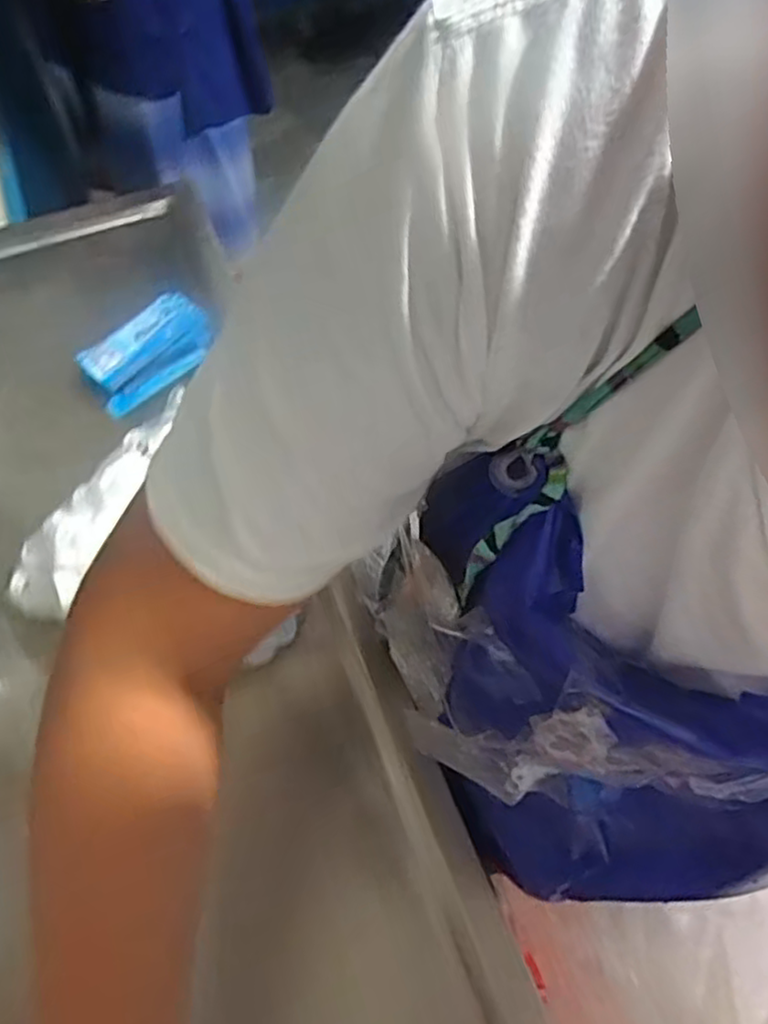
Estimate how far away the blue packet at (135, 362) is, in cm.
64.4
